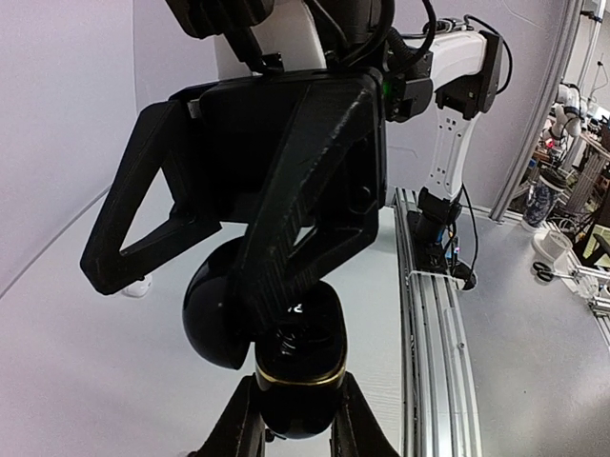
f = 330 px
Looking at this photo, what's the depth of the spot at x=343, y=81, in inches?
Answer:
4.0 inches
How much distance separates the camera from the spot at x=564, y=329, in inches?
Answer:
19.5 inches
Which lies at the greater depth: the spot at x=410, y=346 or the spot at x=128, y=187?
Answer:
The spot at x=410, y=346
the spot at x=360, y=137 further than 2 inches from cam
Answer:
Yes
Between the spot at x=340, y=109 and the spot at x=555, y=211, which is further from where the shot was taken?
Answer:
The spot at x=555, y=211
